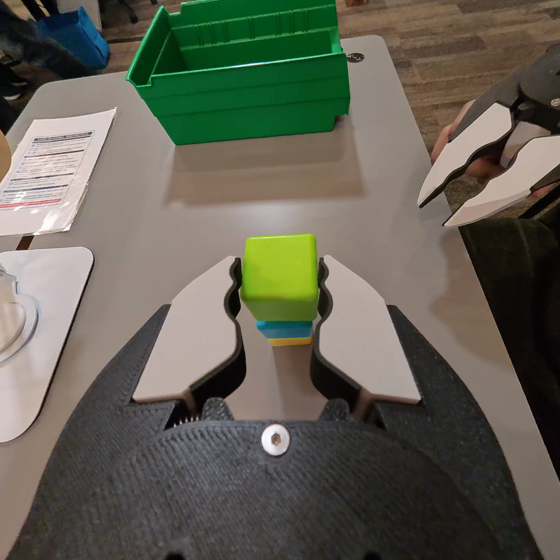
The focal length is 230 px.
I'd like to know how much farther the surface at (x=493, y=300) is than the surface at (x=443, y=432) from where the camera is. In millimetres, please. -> Roughly 232 millimetres
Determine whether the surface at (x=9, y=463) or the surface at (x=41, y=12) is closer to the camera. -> The surface at (x=9, y=463)
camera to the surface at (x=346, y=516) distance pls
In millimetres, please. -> Roughly 40 millimetres
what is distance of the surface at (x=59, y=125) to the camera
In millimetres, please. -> Roughly 460 millimetres
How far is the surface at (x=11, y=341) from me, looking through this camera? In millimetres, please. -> Roughly 270 millimetres
